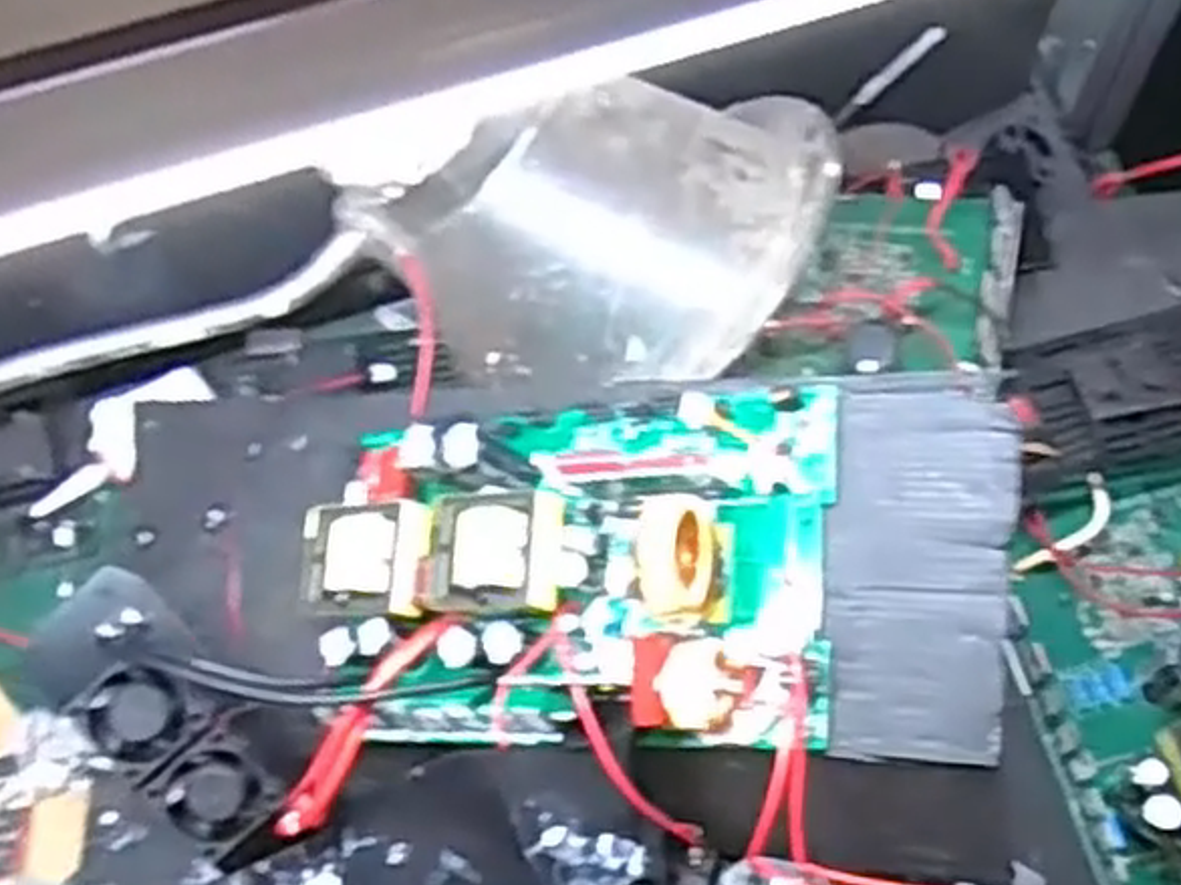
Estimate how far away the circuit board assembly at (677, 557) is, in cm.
49.7
